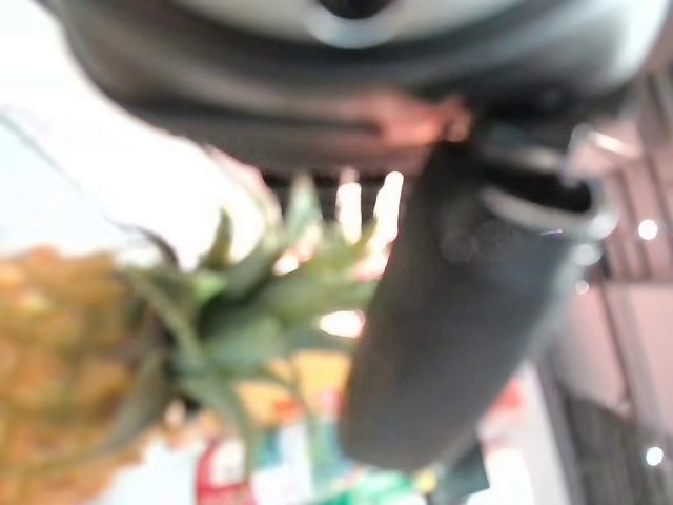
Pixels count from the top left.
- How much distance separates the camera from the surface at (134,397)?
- ~93 mm.
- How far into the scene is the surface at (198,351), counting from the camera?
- ~98 mm.
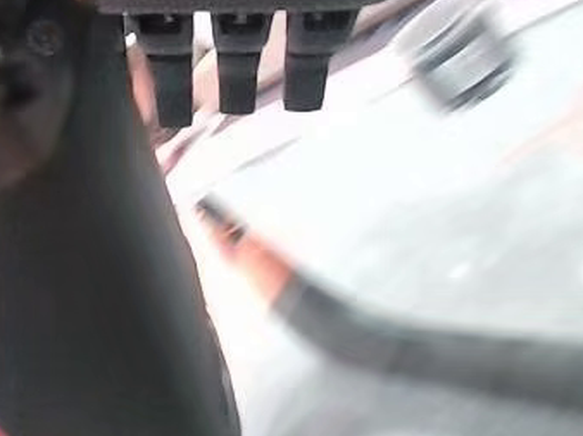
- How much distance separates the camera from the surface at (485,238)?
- ~294 mm.
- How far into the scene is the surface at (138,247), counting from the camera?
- ~92 mm.
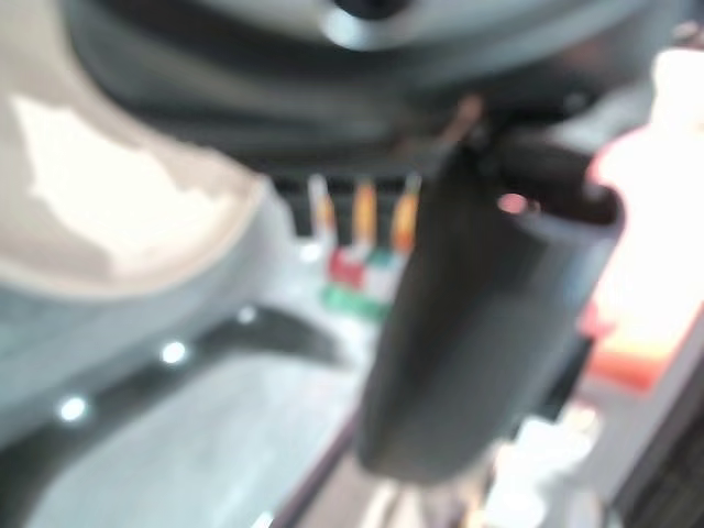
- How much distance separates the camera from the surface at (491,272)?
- ~53 mm.
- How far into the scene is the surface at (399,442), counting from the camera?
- ~79 mm.
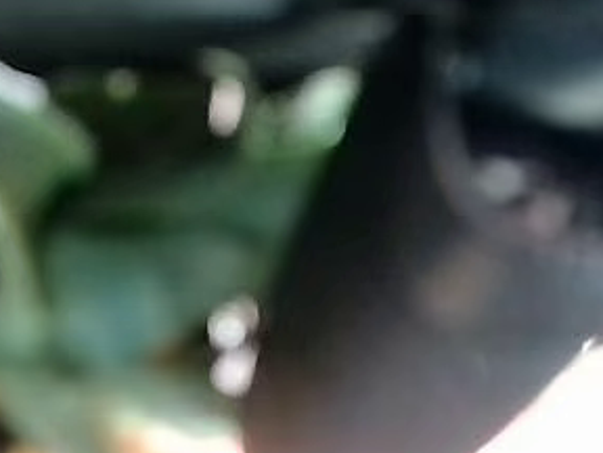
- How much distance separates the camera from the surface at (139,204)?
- ~99 mm.
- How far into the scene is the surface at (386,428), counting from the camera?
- ~70 mm.
